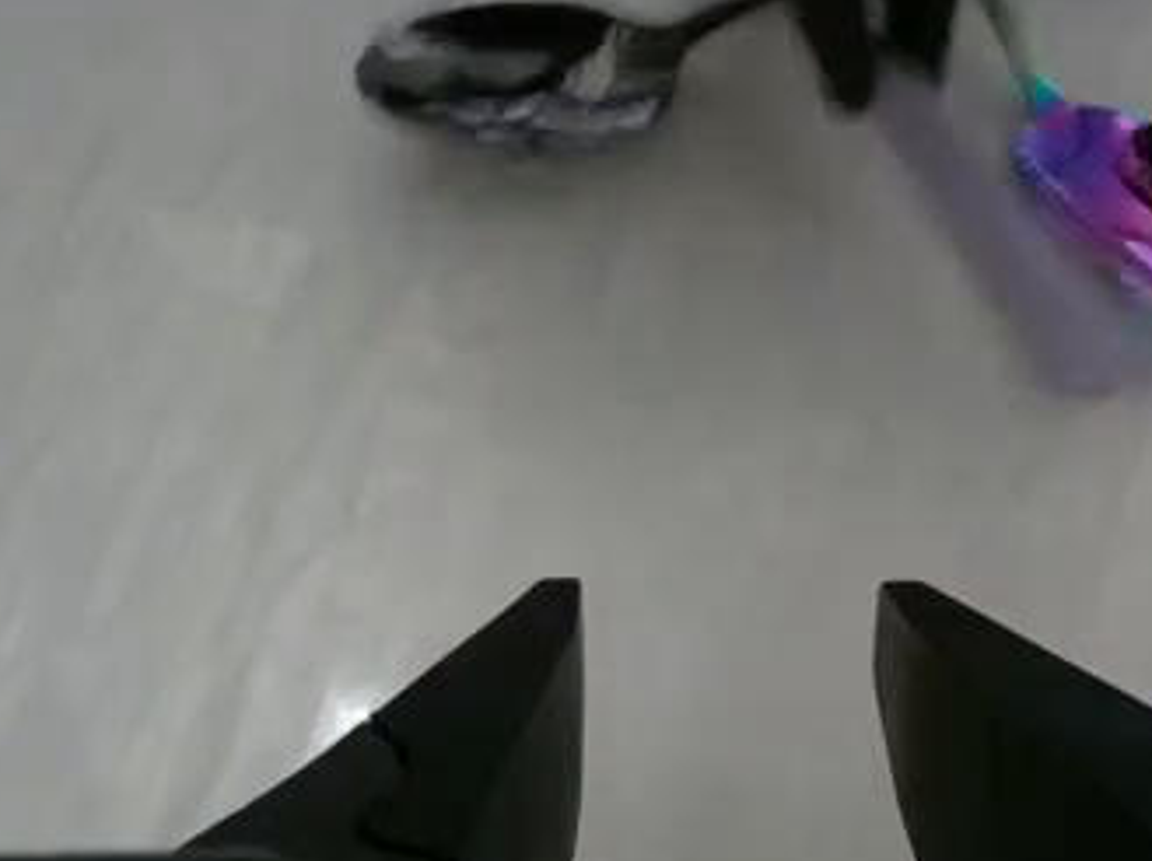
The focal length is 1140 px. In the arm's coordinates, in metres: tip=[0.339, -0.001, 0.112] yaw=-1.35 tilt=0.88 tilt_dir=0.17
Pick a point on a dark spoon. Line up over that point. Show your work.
Dark spoon: pixel (512, 64)
Going straight down, the gripper lands at: (653, 839)
Offset right in the picture ≈ -0.030 m
Offset up in the picture ≈ 0.139 m
Picture right, in the arm's axes = (cos(yaw), sin(yaw)) = (cos(-1.35), sin(-1.35)) = (0.219, -0.976)
Picture up, in the arm's axes = (-sin(yaw), cos(yaw)) = (0.976, 0.219)
Move = offset right * picture right + offset up * picture up = -0.030 * (0.219, -0.976) + 0.139 * (0.976, 0.219) = (0.129, 0.060) m
Goal = tip + move = (0.339, -0.001) + (0.129, 0.060) = (0.468, 0.059) m
Length of the move = sqrt(0.129^2 + 0.060^2) = 0.142 m
Lined up to begin with (within 0.02 m)? 0.142 >= 0.02, so no
